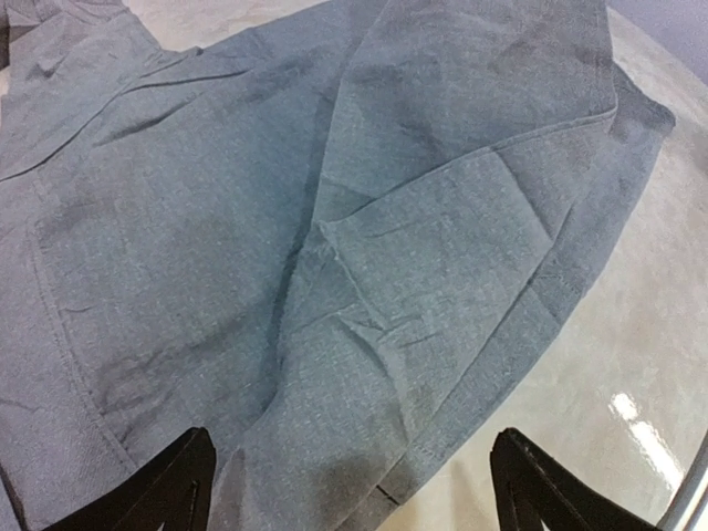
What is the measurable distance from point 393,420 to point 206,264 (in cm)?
11.6

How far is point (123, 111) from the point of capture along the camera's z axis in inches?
8.87

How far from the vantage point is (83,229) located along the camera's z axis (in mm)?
170

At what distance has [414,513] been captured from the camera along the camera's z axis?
5.49 inches

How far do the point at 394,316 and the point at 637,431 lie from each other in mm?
161

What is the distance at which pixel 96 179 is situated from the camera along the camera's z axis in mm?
185

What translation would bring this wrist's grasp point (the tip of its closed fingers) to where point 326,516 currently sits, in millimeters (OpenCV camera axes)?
(-10, 52, 36)

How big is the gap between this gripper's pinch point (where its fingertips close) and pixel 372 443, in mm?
56

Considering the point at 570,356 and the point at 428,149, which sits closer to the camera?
the point at 570,356

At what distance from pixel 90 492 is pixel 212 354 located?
0.091 m

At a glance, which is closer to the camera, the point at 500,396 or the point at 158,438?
the point at 158,438

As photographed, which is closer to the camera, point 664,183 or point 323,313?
point 323,313

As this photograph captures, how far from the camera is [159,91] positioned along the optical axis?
0.779ft

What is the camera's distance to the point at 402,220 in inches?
7.52

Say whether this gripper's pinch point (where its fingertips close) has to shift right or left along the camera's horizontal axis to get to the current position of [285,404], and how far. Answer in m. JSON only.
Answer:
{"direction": "left", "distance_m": 0.028}

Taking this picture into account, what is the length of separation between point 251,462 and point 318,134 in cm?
18.5

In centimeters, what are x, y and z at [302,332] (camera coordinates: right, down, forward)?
(-2.1, 3.2, 16.3)

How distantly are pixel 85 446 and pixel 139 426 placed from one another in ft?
0.097

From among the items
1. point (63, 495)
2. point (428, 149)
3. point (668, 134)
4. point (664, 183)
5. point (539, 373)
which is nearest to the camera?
point (63, 495)

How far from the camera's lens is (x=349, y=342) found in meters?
0.160

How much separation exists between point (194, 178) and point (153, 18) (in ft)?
0.849

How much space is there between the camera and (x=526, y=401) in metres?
0.164

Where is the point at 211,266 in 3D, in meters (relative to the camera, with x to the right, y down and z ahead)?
(-0.069, 0.003, 0.179)

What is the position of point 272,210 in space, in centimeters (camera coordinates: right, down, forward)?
(-4.2, -2.6, 19.7)

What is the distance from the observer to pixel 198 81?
24.5 cm

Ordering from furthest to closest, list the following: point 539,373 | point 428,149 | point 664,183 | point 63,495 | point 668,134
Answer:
point 668,134 > point 664,183 > point 428,149 > point 539,373 > point 63,495

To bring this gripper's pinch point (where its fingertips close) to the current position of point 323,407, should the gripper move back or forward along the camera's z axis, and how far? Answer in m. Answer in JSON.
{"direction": "forward", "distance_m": 0.053}
